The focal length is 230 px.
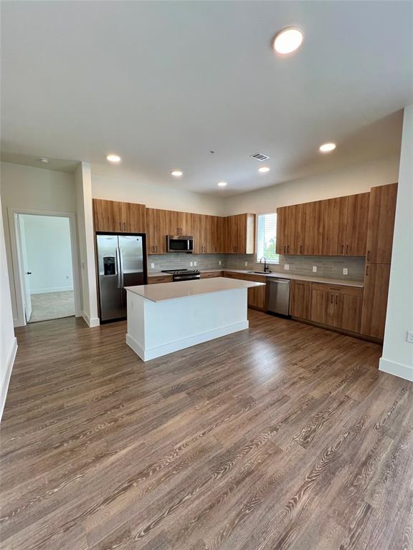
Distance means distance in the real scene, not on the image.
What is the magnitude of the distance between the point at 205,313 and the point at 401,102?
3.45 meters

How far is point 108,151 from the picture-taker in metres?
3.59

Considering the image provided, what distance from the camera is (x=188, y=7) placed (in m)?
1.44

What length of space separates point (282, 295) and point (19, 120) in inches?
196

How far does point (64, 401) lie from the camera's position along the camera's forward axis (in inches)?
90.7

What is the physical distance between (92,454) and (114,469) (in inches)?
9.3

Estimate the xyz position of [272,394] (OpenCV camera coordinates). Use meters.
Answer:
(0.69, 1.25, 2.40)

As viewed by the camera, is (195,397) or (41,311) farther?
(41,311)

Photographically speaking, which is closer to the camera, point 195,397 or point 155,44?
point 155,44

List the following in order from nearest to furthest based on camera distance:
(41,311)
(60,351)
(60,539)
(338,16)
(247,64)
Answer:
(60,539) → (338,16) → (247,64) → (60,351) → (41,311)

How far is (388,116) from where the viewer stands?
264 centimetres

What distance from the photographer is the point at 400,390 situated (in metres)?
2.46

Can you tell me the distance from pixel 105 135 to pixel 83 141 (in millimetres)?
415

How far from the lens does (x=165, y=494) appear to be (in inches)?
56.7

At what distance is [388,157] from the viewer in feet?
12.5

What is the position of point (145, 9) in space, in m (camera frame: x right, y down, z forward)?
(-0.39, -1.69, 1.46)

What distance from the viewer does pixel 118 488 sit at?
148 cm

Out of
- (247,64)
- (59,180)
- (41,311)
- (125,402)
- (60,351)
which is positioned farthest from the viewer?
(41,311)

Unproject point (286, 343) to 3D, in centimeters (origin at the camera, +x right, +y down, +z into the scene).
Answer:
(128, 110, 368)

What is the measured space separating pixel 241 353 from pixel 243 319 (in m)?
1.04

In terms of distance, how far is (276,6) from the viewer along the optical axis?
1.44 meters

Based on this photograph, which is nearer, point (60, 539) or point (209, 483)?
point (60, 539)

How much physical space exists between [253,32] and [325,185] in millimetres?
3734
